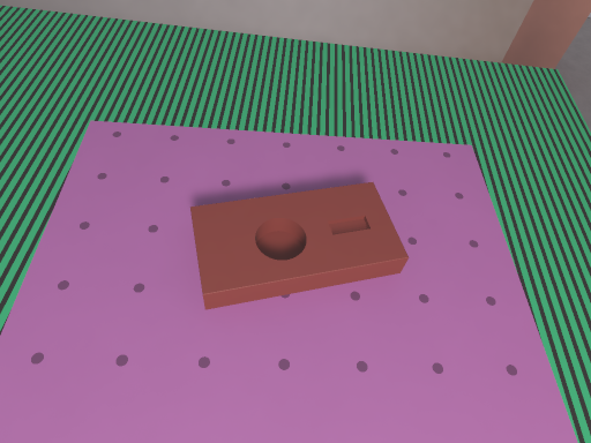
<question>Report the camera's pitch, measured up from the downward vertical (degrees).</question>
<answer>37</answer>
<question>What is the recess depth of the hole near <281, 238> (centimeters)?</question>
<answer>1.9</answer>
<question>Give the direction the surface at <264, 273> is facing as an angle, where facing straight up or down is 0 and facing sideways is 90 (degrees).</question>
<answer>0</answer>
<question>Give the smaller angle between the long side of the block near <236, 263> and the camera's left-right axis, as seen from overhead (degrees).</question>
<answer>14</answer>
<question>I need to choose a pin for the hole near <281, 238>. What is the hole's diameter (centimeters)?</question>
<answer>4.2</answer>
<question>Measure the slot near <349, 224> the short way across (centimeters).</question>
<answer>1.4</answer>
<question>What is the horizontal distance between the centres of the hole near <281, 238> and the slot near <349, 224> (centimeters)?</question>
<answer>6.0</answer>
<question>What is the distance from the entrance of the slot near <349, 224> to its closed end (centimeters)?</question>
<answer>0.5</answer>
